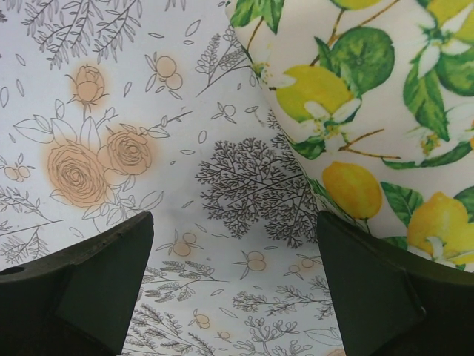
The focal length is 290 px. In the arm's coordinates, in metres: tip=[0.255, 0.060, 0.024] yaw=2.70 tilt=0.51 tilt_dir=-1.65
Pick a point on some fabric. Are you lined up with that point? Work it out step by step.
Fabric: at (134, 107)
Going straight down, the gripper lands at: (239, 206)
Gap right in the picture ≈ -0.055 m
Gap up in the picture ≈ 0.051 m
Picture right, in the arm's axes = (cos(yaw), sin(yaw)) = (cos(2.70), sin(2.70)) = (-0.904, 0.427)
Picture up, in the arm's axes = (-sin(yaw), cos(yaw)) = (-0.427, -0.904)
Move = gap right × picture right + gap up × picture up = -0.055 × (-0.904, 0.427) + 0.051 × (-0.427, -0.904) = (0.028, -0.070) m
Goal = tip + move = (0.255, 0.060) + (0.028, -0.070) = (0.283, -0.010) m
Distance to move = √(0.028² + (-0.070)²) = 0.075 m
Lined up (within 0.02 m)? 0.075 ≥ 0.02, so no
